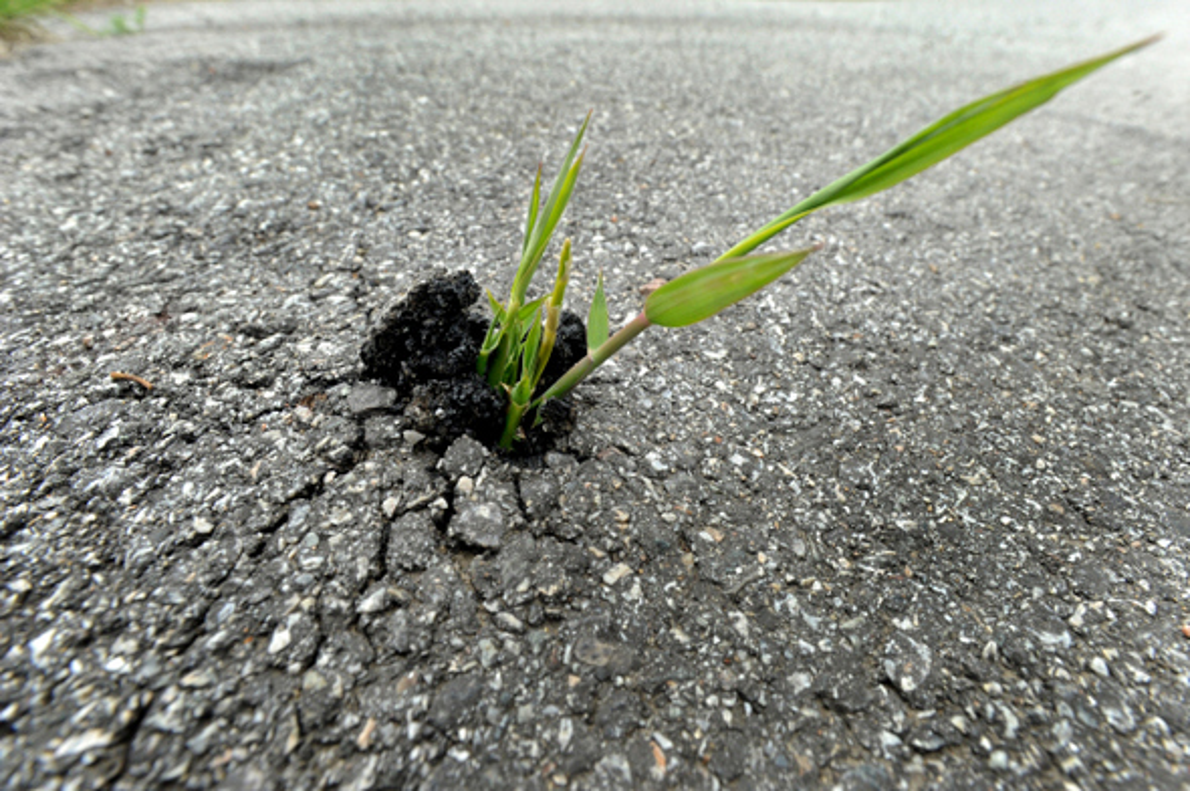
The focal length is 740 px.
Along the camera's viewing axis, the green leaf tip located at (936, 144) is 142 millimeters out.
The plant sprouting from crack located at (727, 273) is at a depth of 150 millimeters.
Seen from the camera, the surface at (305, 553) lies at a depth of 182 millimeters.
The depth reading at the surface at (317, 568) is 180 millimeters.
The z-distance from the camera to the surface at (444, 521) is 194 millimeters.
